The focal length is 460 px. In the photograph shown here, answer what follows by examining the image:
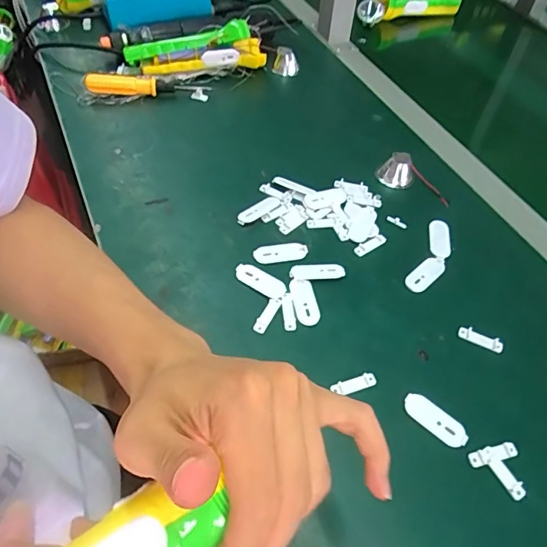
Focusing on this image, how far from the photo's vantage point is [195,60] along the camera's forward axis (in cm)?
59.5

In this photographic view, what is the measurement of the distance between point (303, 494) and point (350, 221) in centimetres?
31.2

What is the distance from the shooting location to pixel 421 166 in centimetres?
52.8

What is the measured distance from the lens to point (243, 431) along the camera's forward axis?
18.0 centimetres

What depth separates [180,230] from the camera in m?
0.456

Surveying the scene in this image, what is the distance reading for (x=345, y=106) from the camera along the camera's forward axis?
25.13 inches

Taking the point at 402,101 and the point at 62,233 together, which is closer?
the point at 62,233

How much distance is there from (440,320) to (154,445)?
11.59 inches

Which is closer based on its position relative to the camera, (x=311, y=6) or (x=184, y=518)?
(x=184, y=518)

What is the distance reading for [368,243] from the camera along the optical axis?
17.54 inches

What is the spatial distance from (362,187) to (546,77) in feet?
2.078

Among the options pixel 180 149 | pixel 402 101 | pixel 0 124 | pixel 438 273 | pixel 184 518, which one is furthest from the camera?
pixel 402 101

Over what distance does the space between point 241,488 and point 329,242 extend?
0.304 m

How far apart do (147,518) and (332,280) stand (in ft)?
0.868

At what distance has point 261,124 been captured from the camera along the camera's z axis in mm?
611

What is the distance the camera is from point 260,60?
623 mm

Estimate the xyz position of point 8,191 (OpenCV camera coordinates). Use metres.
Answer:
(-0.180, -0.056, 0.321)

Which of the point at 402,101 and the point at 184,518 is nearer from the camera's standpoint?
the point at 184,518

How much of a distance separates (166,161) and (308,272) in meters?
0.229

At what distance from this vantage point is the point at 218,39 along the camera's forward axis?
1.965ft

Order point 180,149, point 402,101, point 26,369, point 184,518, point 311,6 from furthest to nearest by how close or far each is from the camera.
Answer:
1. point 311,6
2. point 402,101
3. point 180,149
4. point 26,369
5. point 184,518

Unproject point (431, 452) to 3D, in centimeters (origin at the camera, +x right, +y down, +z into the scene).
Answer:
(11.6, 13.1, 33.4)

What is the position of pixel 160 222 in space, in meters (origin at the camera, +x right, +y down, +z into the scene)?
(-0.112, -0.051, 0.460)
